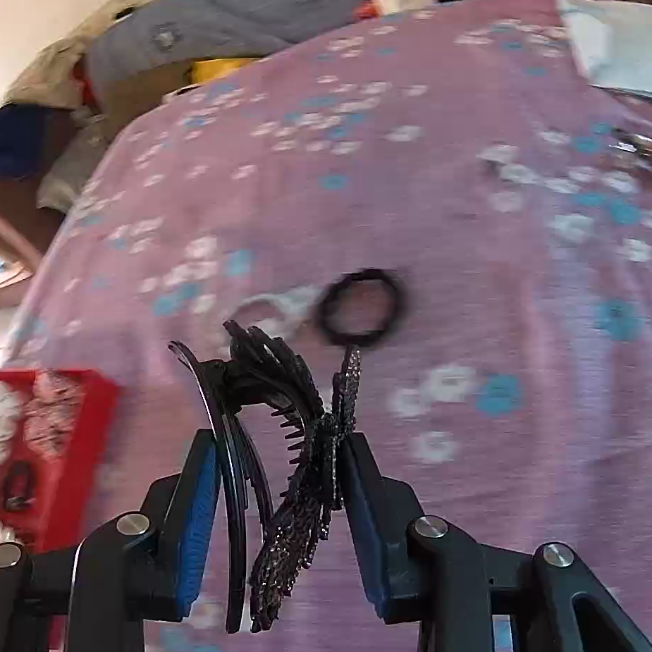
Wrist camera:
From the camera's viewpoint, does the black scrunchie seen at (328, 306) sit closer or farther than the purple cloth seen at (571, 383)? farther
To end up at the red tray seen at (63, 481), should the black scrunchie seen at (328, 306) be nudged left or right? left
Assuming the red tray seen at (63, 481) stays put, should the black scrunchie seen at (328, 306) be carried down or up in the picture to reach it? down
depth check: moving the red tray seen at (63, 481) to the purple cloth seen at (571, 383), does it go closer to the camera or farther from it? closer
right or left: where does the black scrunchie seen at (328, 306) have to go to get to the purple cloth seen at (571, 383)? right
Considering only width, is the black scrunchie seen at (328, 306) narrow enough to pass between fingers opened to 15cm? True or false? true
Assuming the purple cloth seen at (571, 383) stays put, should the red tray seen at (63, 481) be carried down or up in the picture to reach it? up
